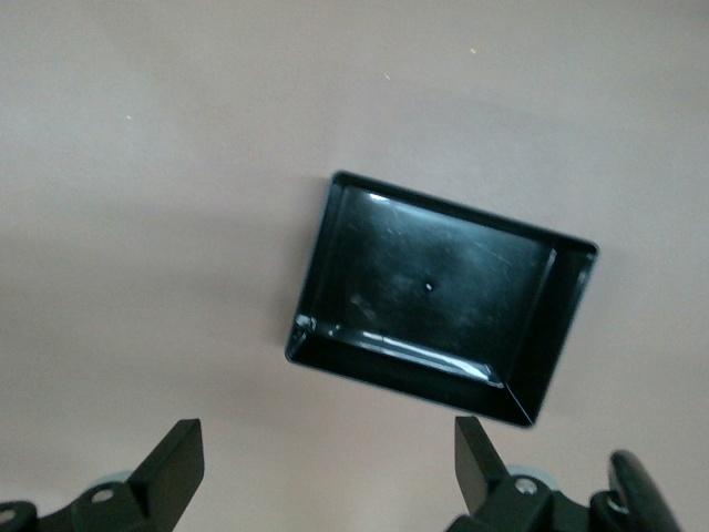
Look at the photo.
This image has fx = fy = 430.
**For my lab report, what is the width of the tray? Reply in plain English.**
roughly 34.6 centimetres

**What distance is the tray from the camera at? Reply in plain English.**
60.7 centimetres.

